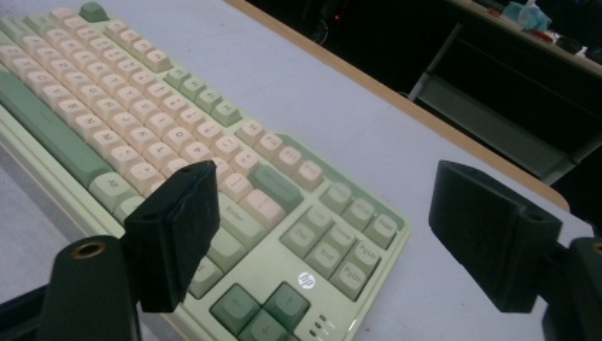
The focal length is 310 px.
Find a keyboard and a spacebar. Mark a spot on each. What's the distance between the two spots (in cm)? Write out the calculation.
Keyboard: at (114, 117), depth ≈ 21.2 cm
Spacebar: at (67, 148), depth ≈ 18.6 cm
Offset in the image plane ≈ 2.7 cm
Depth offset = 21.2 - 18.6 = 2.6 cm
Distance = √(offset in the image plane² + depth offset²) = √(2.7² + 2.6²) = 3.7 cm
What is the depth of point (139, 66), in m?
0.254
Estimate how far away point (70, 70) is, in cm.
23.3
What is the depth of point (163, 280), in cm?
6.8
